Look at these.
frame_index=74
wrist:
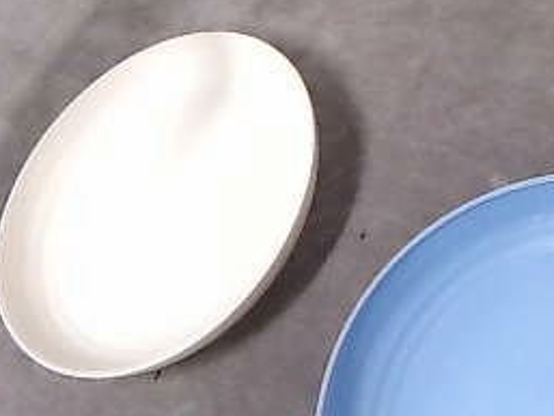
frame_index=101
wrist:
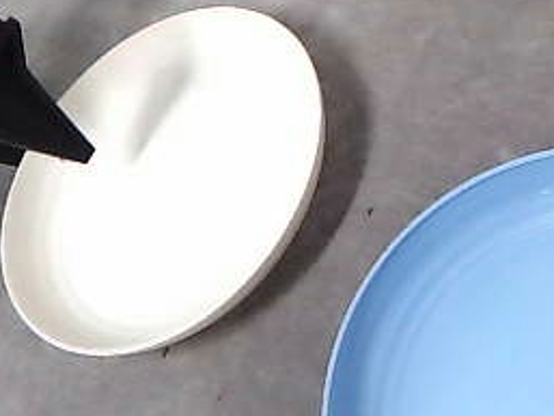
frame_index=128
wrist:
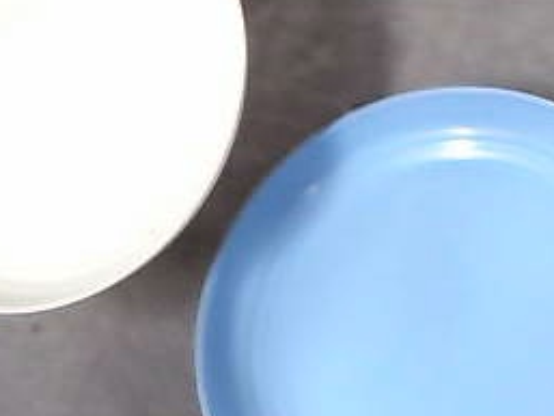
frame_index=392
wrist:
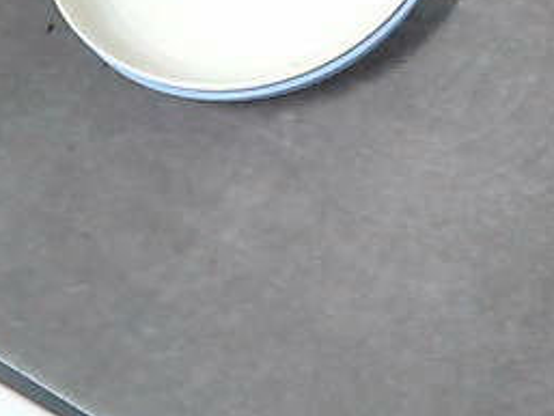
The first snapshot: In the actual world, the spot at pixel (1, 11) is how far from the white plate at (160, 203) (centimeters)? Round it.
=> 27 centimetres
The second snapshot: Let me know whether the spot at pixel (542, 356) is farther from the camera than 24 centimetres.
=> yes
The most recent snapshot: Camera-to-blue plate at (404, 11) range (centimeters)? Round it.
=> 44 centimetres
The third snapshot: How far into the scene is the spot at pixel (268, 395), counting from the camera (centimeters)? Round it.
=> 41 centimetres
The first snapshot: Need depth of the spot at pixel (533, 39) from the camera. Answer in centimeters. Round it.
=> 46 centimetres
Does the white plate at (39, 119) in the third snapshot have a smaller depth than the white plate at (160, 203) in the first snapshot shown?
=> yes
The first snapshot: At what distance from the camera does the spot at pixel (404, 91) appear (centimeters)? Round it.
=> 48 centimetres
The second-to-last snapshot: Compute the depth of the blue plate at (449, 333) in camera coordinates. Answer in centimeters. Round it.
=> 39 centimetres
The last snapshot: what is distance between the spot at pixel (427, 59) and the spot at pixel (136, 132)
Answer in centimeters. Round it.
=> 14 centimetres
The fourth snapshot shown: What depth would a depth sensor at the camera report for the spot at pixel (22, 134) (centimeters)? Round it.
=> 49 centimetres
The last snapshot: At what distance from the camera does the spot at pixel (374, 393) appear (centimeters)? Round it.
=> 39 centimetres
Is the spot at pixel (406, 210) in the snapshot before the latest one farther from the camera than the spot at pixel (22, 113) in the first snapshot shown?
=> no
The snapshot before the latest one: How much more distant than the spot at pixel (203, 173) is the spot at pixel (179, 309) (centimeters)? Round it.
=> 6 centimetres
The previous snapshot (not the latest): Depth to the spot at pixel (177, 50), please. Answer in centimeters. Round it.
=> 42 centimetres
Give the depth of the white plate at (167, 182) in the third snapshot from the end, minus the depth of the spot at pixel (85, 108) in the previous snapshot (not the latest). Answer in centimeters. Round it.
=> 8 centimetres
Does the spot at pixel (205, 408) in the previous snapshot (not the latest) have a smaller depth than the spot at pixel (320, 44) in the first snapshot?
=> yes
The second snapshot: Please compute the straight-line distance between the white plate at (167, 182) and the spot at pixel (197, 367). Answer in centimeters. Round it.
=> 11 centimetres
